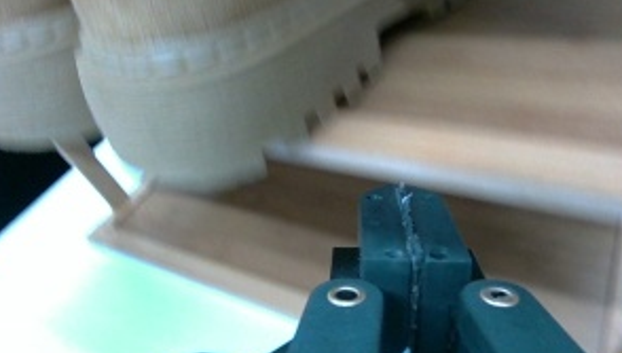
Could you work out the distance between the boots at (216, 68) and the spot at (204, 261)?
My estimate is 10.9 inches.

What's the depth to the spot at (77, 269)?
Maybe 17.7 inches.

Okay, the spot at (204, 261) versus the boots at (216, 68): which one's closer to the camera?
The boots at (216, 68), I think.

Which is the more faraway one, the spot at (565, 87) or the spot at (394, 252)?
The spot at (565, 87) is deeper.

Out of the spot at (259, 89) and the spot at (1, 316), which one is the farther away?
Farther: the spot at (1, 316)

